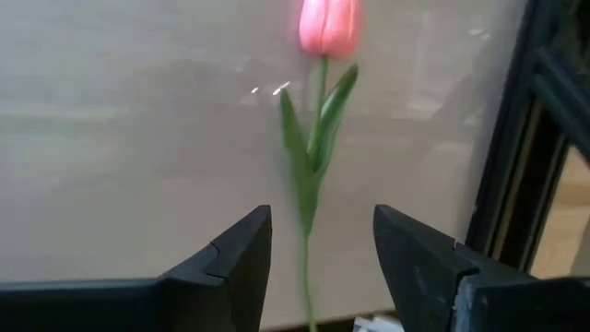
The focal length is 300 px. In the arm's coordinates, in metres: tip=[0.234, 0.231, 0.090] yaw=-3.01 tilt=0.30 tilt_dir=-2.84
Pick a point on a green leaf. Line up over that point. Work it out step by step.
Green leaf: at (301, 171)
Going straight down, the gripper lands at: (275, 152)
Error right in the image ~ 0.016 m
Error up in the image ~ -0.013 m
Image right, in the arm's axes = (cos(yaw), sin(yaw)) = (cos(-3.01), sin(-3.01)) = (-0.991, -0.131)
Image up, in the arm's axes = (-sin(yaw), cos(yaw)) = (0.131, -0.991)
Move = error right * image right + error up * image up = 0.016 * (-0.991, -0.131) + (-0.013) * (0.131, -0.991) = (-0.018, 0.011) m
New position = tip + move = (0.234, 0.231) + (-0.018, 0.011) = (0.216, 0.242) m
Length of the move = sqrt((-0.018)**2 + 0.011**2) = 0.021 m
Lined up to begin with (within 0.02 m)? 0.021 >= 0.02, so no
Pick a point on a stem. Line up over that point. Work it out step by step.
Stem: at (306, 235)
Going straight down, the gripper lands at: (275, 152)
Error right in the image ~ 0.021 m
Error up in the image ~ -0.063 m
Image right, in the arm's axes = (cos(yaw), sin(yaw)) = (cos(-3.01), sin(-3.01)) = (-0.991, -0.131)
Image up, in the arm's axes = (-sin(yaw), cos(yaw)) = (0.131, -0.991)
Move = error right * image right + error up * image up = 0.021 * (-0.991, -0.131) + (-0.063) * (0.131, -0.991) = (-0.029, 0.060) m
New position = tip + move = (0.234, 0.231) + (-0.029, 0.060) = (0.205, 0.291) m
Length of the move = sqrt((-0.029)**2 + 0.060**2) = 0.067 m
Lined up to begin with (within 0.02 m)? 0.067 >= 0.02, so no
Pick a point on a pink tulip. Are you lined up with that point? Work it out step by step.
Pink tulip: at (330, 17)
Going straight down, the gripper lands at: (275, 152)
Error right in the image ~ 0.028 m
Error up in the image ~ 0.079 m
Image right, in the arm's axes = (cos(yaw), sin(yaw)) = (cos(-3.01), sin(-3.01)) = (-0.991, -0.131)
Image up, in the arm's axes = (-sin(yaw), cos(yaw)) = (0.131, -0.991)
Move = error right * image right + error up * image up = 0.028 * (-0.991, -0.131) + 0.079 * (0.131, -0.991) = (-0.017, -0.082) m
New position = tip + move = (0.234, 0.231) + (-0.017, -0.082) = (0.217, 0.149) m
Length of the move = sqrt((-0.017)**2 + (-0.082)**2) = 0.084 m
Lined up (within 0.02 m)? 0.084 >= 0.02, so no
